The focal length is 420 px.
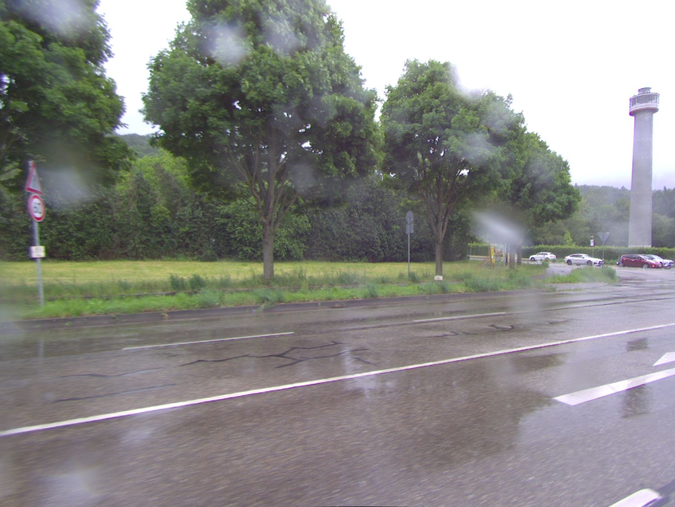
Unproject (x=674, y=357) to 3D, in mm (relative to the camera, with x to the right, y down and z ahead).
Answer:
(4939, 1465, 5762)

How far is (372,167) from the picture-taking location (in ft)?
58.0

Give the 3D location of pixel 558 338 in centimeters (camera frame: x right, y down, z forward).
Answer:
(394, 145, 714)

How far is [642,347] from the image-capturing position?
6414mm

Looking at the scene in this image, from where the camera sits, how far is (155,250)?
139 ft

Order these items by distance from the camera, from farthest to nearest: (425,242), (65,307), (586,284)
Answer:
(425,242), (586,284), (65,307)

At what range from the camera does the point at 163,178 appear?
46.4 metres

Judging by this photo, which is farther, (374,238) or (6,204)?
(374,238)

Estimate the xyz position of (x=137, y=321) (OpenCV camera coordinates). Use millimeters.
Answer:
(-4693, 1544, 10106)

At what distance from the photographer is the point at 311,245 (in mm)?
48511

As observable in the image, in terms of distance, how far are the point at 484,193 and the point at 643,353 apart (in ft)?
61.7

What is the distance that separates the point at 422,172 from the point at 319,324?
12484mm

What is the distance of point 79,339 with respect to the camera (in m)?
9.81

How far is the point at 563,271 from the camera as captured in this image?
2521 cm

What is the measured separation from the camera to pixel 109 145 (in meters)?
16.1

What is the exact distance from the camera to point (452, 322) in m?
8.85

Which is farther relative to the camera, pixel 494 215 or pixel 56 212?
pixel 56 212

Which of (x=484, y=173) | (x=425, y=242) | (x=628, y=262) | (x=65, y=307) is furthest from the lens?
(x=425, y=242)

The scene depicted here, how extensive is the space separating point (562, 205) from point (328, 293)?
1171 inches

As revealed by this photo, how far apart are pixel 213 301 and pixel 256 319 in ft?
4.17

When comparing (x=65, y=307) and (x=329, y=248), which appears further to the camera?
(x=329, y=248)

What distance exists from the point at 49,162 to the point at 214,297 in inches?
294

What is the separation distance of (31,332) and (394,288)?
30.8ft
